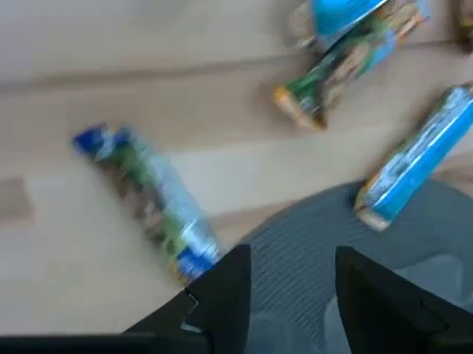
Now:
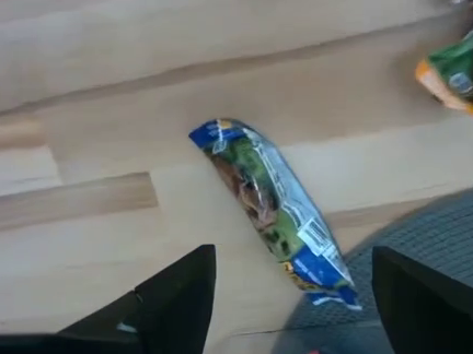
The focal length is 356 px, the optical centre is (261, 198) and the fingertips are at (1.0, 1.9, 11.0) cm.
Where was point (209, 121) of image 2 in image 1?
[94, 128]
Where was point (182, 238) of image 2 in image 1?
[59, 246]
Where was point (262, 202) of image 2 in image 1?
[147, 205]
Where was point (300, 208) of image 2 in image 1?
[184, 210]
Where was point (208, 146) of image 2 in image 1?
[92, 152]
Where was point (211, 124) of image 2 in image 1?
[96, 129]
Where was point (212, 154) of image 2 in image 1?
[96, 160]
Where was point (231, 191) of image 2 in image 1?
[115, 196]
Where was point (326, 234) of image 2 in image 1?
[209, 233]
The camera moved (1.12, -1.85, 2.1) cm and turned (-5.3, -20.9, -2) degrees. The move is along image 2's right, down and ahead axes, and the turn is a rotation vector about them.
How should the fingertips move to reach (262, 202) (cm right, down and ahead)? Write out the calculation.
In image 1: (147, 205)
Lens distortion: small
Corrected for the turn = (147, 205) rotated by (5.3, 20.9, 2) degrees = (281, 171)
Parallax in y = 171 - 202 = -31 px
Pixels from centre = 171 - 198 = -27 px
Depth = (focal length * move down - pixels from centre * move ahead) / parallax = (356 * (-1.85) - (-27) * 2.1) / (-31) = (-658.6 - (-56.7)) / (-31) = -601.9 / (-31) = 19.4 cm
Right of the camera = (x - centre x) * depth / focal length = (262 - 261) * 19.4 / 356 = 0.1 cm
Down from the camera = (y - centre y) * depth / focal length = (202 - 198) * 19.4 / 356 = 0.2 cm
Offset = (right, down, depth) - fingertips = (0.1, 0.2, 19.4) - (1.0, 1.9, 11.0) = (-0.9, -1.7, 8.4) cm
If I closed now, would that point be between the fingertips? no
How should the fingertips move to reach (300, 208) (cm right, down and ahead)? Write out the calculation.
In image 1: (184, 210)
Lens distortion: small
Corrected for the turn = (184, 210) rotated by (5.3, 20.9, 2) degrees = (316, 176)
Parallax in y = 176 - 208 = -32 px
Pixels from centre = 176 - 198 = -22 px
Depth = (focal length * move down - pixels from centre * move ahead) / parallax = (356 * (-1.85) - (-22) * 2.1) / (-32) = (-658.6 - (-46.2)) / (-32) = -612.4 / (-32) = 19.1 cm
Right of the camera = (x - centre x) * depth / focal length = (300 - 261) * 19.1 / 356 = 2.1 cm
Down from the camera = (y - centre y) * depth / focal length = (208 - 198) * 19.1 / 356 = 0.5 cm
Offset = (right, down, depth) - fingertips = (2.1, 0.5, 19.1) - (1.0, 1.9, 11.0) = (1.1, -1.4, 8.1) cm
If I closed now, would that point be between the fingertips? no
